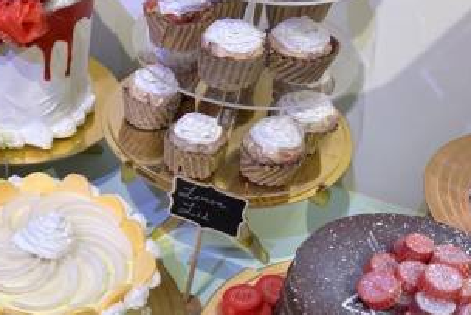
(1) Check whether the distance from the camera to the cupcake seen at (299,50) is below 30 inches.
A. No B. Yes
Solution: A
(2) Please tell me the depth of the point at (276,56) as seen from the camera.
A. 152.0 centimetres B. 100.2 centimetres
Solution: B
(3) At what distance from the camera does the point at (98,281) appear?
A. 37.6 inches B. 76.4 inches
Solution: A
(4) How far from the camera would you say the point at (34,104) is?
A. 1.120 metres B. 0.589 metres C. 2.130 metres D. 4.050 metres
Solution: A
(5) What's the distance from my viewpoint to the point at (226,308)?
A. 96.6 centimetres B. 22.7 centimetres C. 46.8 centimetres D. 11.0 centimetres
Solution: A
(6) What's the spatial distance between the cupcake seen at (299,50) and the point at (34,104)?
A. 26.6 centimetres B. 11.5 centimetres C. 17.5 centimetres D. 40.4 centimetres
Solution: A
